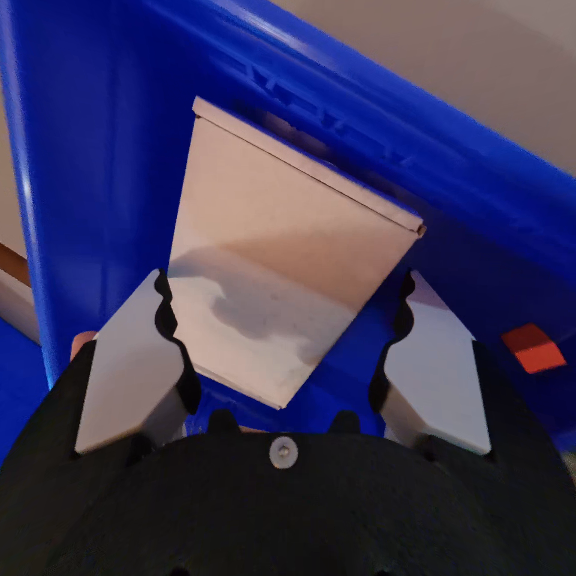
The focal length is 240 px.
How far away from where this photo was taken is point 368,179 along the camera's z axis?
5.47 inches

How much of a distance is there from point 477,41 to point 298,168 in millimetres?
105

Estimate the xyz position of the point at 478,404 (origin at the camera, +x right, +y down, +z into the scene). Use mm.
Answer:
(50, 30, 63)

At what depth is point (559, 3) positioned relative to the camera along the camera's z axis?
100mm

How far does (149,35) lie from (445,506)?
0.482ft

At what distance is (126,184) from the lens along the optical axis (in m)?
0.10

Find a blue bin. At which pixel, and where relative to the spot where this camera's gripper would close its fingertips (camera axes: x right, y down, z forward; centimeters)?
[93,124], offset (-6.5, -4.0, -7.2)

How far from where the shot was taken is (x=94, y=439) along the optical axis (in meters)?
0.06

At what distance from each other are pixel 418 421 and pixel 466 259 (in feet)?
0.44

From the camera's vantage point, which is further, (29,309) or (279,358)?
(29,309)

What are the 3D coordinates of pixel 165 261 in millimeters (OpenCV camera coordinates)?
(-81, -18, 160)

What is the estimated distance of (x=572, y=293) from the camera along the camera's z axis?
151 mm

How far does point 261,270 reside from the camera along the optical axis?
123 millimetres

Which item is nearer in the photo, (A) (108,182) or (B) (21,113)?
(B) (21,113)

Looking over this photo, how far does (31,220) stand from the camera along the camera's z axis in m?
0.08

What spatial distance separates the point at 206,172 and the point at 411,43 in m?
0.12

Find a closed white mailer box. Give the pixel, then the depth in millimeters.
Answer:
(280,218), 108 millimeters

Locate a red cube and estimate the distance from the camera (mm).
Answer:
[532, 347], 153 mm

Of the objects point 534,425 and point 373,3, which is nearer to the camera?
point 534,425

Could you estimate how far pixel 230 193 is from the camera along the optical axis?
0.11 meters
